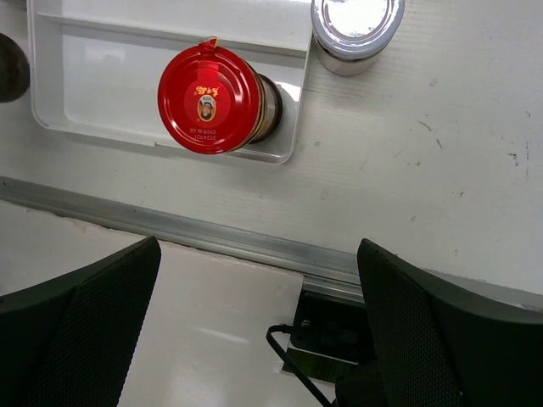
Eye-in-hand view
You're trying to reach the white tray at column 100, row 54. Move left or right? Left.
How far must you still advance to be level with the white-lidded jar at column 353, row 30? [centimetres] Around 15.2 cm.
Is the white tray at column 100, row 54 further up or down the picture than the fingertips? Up.
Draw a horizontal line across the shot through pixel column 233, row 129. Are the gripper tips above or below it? Below.
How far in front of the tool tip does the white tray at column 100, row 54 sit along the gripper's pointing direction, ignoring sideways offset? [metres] Around 0.261 m.
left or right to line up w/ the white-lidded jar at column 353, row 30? Right.
